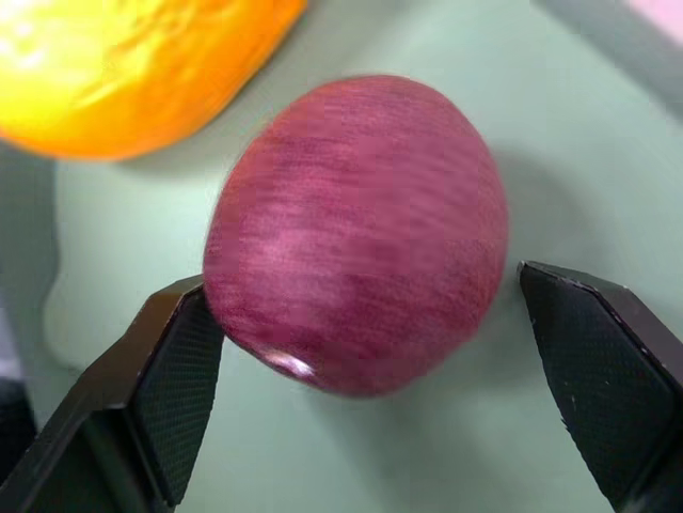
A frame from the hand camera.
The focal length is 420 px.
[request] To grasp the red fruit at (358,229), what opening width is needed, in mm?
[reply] about 53 mm
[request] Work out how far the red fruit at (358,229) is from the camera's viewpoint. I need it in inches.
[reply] about 2.5 in
